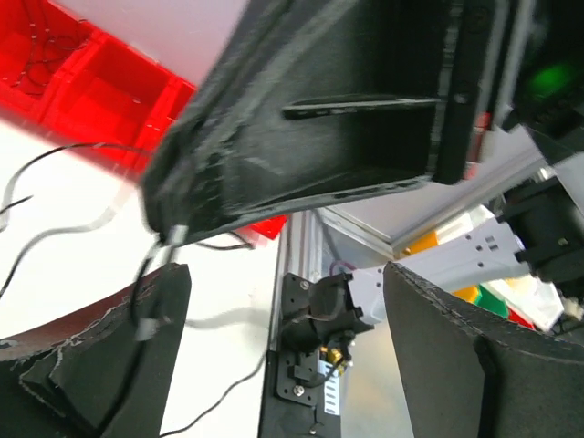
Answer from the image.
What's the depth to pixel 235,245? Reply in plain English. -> About 62.0 centimeters.
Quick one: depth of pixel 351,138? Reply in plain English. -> It's about 11.1 centimeters away.
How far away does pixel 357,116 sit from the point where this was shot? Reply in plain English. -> That's 10.9 centimeters.
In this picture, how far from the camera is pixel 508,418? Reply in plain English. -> Maybe 6.4 centimeters.
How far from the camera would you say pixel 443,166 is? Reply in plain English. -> Around 12.0 centimeters.
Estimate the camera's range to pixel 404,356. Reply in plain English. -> Approximately 12.1 centimeters.
